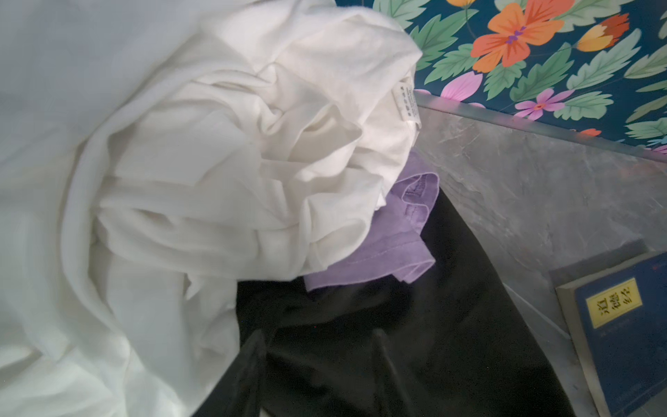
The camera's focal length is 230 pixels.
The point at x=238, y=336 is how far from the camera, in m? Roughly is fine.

It's about 0.12 m away.

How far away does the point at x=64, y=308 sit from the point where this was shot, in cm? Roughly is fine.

The point at x=64, y=308 sits about 10 cm away.

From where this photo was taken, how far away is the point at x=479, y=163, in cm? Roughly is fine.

Roughly 28 cm from the viewpoint.

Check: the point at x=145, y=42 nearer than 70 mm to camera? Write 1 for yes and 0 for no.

0

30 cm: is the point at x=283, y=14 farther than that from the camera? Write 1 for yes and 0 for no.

0

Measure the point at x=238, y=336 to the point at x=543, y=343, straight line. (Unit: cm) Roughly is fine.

roughly 32 cm

